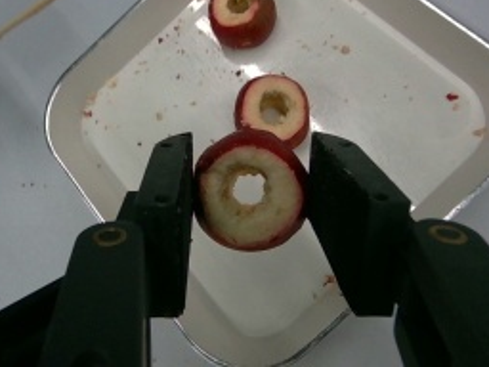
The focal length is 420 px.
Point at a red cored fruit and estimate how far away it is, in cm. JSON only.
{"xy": [251, 226], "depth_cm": 8.4}
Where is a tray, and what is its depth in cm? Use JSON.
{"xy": [417, 90], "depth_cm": 16.3}
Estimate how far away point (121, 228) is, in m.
0.069
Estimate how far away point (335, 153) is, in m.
0.087
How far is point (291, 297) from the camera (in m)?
0.156
